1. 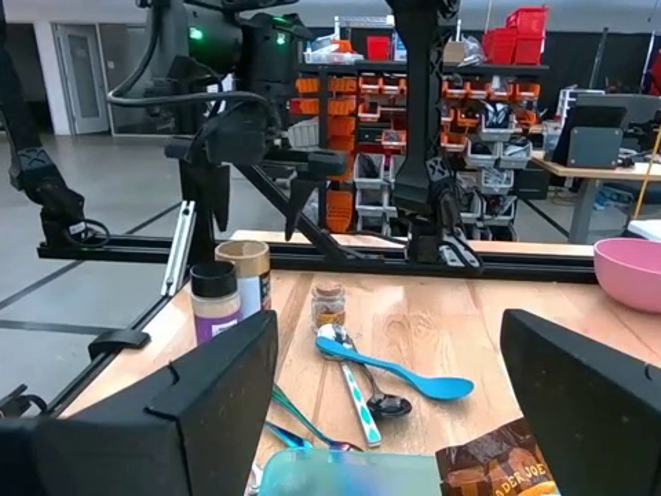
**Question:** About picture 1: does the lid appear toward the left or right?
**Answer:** left

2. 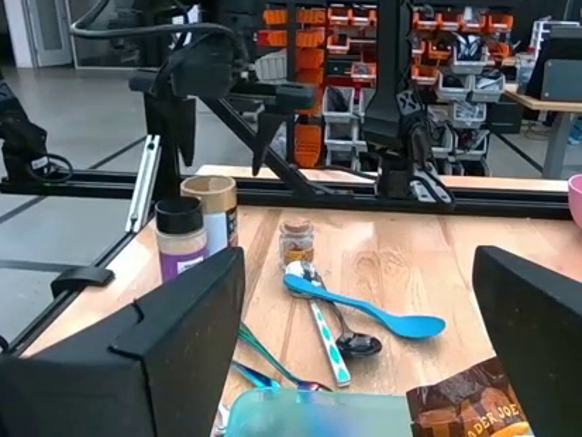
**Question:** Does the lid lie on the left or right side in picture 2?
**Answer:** left

